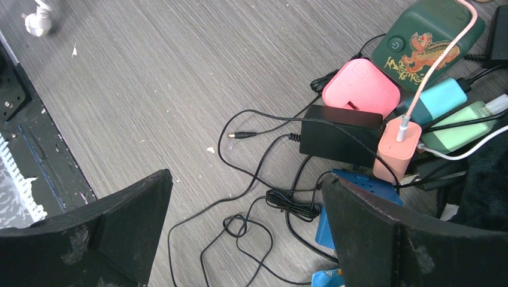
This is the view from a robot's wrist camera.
A tray lid slides in from the camera's right side. Which is hidden first: the black adapter at (325, 142) or the dark green block at (429, 24)? the dark green block
Which direction, right or left in the image, do you nudge the dark green block at (429, 24) to move it nearer the black adapter at (325, 142)? left
In pixel coordinates where y counts downward from the top row, which of the blue power strip at (374, 185) or the dark green block at (429, 24) has the larger y value? the blue power strip
Which way should the blue power strip at (374, 185) slide to get closer to the centre of the photo, left or right? left
